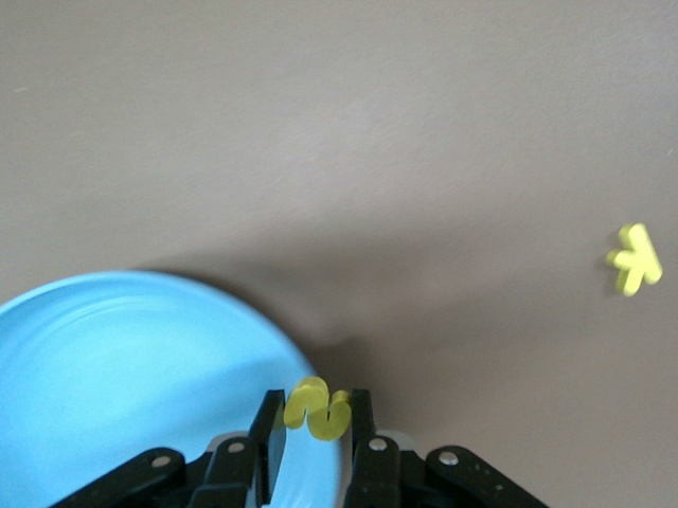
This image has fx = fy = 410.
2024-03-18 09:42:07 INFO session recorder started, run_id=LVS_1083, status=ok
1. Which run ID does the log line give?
The run ID in the log line is LVS_1083.
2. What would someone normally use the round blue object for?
It is normally used for holding or serving food.
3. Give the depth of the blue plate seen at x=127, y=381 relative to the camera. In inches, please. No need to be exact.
8 in
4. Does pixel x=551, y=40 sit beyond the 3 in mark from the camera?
yes
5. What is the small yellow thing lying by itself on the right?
A yellow toy letter, apparently a K
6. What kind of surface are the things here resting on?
A plain, smooth grey surface
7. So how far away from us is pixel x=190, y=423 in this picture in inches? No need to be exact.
8 in
